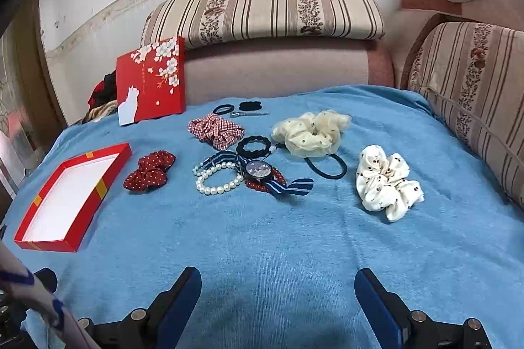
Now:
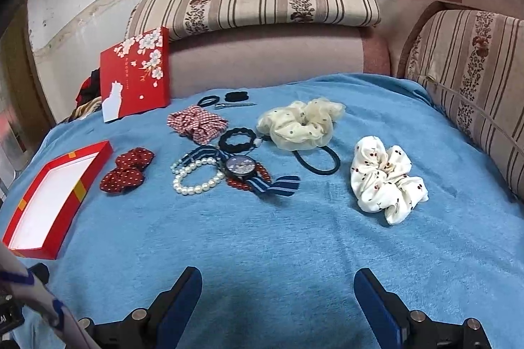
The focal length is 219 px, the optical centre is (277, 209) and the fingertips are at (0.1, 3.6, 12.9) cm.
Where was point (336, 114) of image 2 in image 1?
[343, 125]
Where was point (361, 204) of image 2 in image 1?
[365, 204]
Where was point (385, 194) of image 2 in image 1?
[385, 195]
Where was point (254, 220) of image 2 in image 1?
[272, 217]
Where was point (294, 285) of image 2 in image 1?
[308, 271]
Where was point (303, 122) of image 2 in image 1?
[314, 131]
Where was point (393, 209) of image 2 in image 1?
[392, 207]
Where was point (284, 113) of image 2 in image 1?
[297, 123]
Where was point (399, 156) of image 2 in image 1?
[398, 162]
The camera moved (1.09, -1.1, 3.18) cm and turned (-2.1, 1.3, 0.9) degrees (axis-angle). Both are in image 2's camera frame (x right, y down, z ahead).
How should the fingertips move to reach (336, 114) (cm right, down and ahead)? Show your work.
Match in image 1: (343, 125)
Lens distortion: too large to triangulate
Depth by eye ≈ 27.4 cm
Right of the camera ≈ 8.1 cm
Down from the camera ≈ -13.2 cm
From the fingertips = (right, down, depth) − fingertips = (8.1, -13.2, 27.4) − (0.1, 3.6, 12.9) = (8.0, -16.8, 14.5) cm
Is that point where the fingertips would close? no
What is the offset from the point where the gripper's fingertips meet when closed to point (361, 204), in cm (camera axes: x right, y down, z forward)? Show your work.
Match in image 1: (365, 204)
Lens distortion: small
With the camera's turn undone = (365, 204) rotated by (2.1, -1.3, -0.9) degrees = (359, 195)
Parallax in y = 195 − 204 = -9 px, too small to triangulate
Depth by eye ≈ 20.1 cm
Right of the camera ≈ 8.1 cm
Down from the camera ≈ -0.5 cm
From the fingertips = (right, down, depth) − fingertips = (8.1, -0.5, 20.1) − (0.1, 3.6, 12.9) = (8.0, -4.1, 7.2) cm
Is that point where the fingertips would close? no
